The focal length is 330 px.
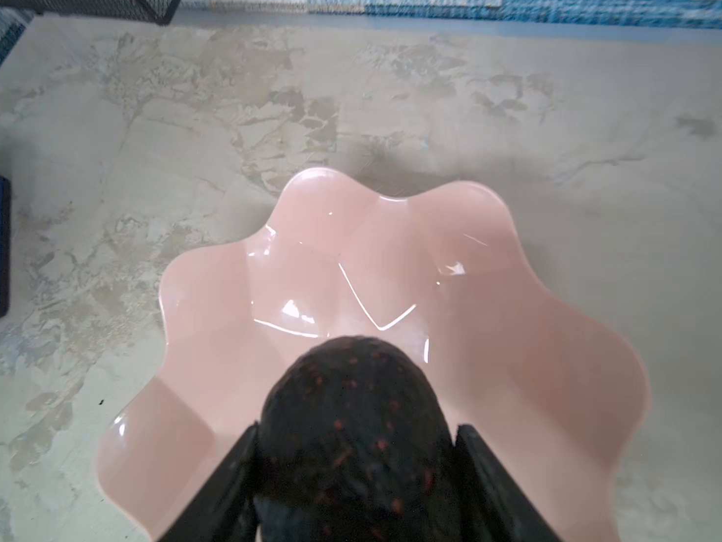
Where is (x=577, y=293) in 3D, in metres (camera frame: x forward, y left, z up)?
(0.213, -0.138, -0.013)

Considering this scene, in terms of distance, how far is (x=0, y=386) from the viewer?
0.28 m

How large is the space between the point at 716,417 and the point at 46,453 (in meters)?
0.44

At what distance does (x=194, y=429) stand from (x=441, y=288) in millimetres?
169

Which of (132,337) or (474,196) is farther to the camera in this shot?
(132,337)

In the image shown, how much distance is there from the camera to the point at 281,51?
325 mm

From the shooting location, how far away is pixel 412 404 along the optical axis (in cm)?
8.2

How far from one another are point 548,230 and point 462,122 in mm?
105

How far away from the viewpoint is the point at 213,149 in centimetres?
30.7

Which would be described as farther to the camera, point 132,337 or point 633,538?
point 132,337

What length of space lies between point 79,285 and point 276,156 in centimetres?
20.3

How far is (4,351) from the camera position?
286 millimetres

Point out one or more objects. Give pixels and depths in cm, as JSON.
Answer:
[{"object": "pink scalloped fruit bowl", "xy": [353, 255], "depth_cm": 21.8}, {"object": "blackish avocado", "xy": [353, 418], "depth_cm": 7.7}]

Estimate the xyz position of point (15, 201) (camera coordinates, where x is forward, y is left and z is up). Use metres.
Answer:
(0.336, 0.354, 0.067)

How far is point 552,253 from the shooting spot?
0.729 ft

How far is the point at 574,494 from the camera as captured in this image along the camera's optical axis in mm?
149

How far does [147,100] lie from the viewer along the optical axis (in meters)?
0.34

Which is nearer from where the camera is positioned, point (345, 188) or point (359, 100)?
point (345, 188)
